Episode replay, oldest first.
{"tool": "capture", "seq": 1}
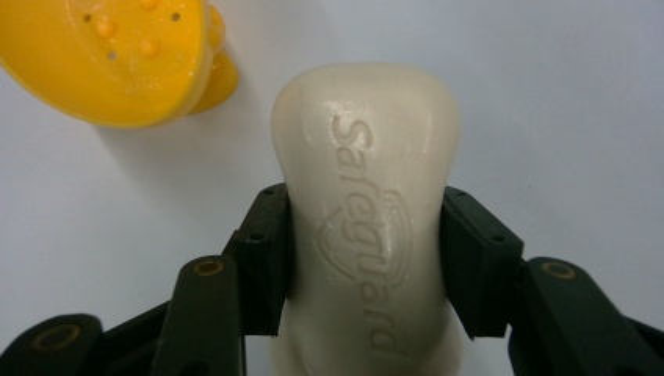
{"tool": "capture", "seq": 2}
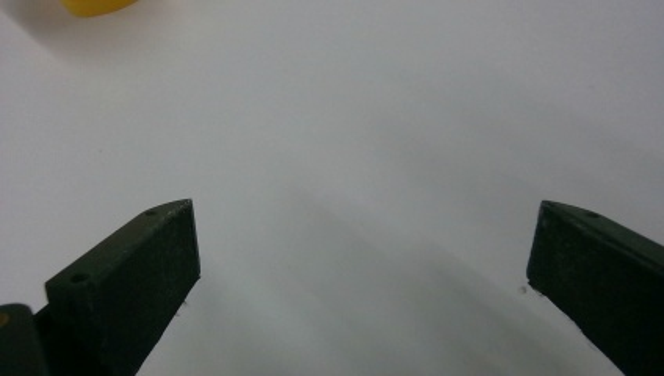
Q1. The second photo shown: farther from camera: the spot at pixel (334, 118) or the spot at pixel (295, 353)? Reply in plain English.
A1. The spot at pixel (334, 118) is further.

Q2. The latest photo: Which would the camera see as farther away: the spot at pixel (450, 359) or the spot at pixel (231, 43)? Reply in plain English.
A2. I think the spot at pixel (231, 43).

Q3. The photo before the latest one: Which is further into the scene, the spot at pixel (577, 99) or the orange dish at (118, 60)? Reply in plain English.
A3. My answer is the spot at pixel (577, 99).

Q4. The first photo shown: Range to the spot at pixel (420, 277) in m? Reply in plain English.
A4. Depth: 0.081 metres.

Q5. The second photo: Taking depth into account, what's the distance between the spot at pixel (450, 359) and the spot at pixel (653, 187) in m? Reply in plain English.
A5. Just about 0.114 metres.

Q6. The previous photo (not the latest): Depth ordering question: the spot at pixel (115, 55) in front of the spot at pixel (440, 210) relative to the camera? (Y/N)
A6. N

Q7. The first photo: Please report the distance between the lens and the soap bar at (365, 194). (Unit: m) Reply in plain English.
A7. It's 0.080 metres away.

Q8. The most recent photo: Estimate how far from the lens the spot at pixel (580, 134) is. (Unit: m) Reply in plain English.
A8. Roughly 0.154 metres.

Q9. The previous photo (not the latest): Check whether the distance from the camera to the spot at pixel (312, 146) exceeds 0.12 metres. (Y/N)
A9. N

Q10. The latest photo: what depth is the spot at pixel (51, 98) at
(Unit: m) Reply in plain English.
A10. Approximately 0.177 metres.

